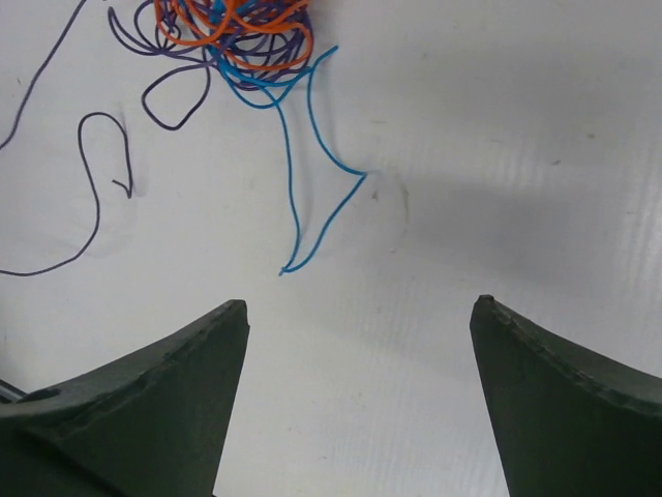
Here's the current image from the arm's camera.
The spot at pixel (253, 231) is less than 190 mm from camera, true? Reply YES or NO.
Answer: NO
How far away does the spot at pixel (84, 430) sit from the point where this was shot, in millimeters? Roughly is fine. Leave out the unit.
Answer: 65
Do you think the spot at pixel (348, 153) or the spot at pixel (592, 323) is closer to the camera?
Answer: spot at pixel (592, 323)
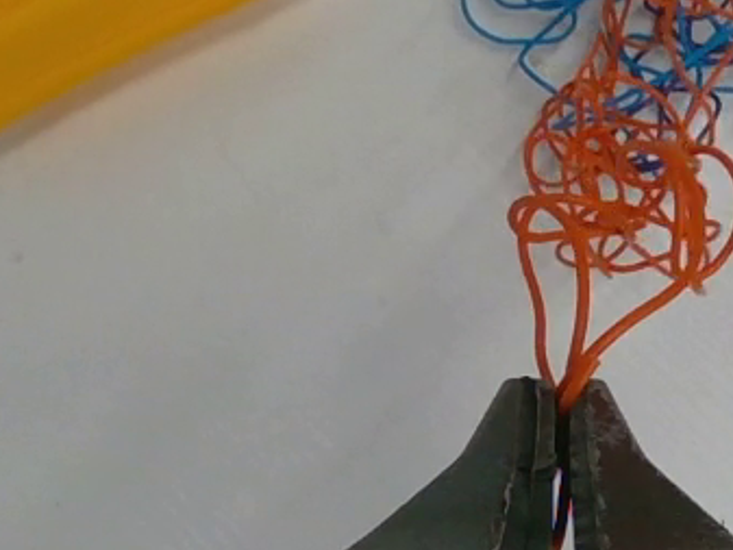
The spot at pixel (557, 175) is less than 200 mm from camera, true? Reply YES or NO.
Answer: NO
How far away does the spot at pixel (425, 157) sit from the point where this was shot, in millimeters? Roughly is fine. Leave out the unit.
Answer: 328
